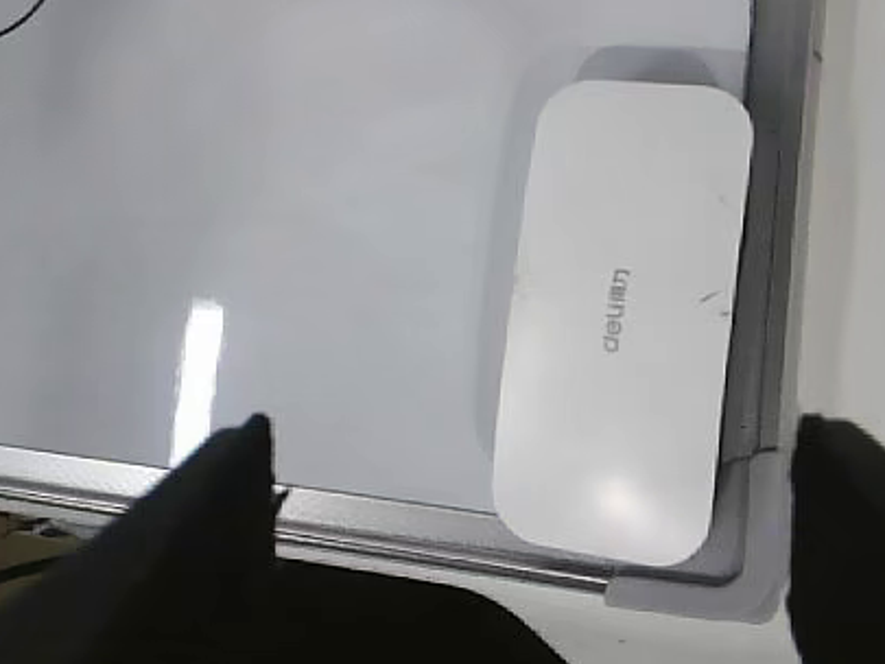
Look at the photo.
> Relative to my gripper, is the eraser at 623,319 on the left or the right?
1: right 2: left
1
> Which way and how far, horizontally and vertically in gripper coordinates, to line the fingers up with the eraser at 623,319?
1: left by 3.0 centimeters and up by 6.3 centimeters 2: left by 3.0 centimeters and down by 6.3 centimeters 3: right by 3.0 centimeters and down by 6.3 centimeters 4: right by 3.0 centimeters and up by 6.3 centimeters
3
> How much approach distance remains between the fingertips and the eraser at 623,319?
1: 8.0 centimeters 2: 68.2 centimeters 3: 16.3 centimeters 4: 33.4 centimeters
3
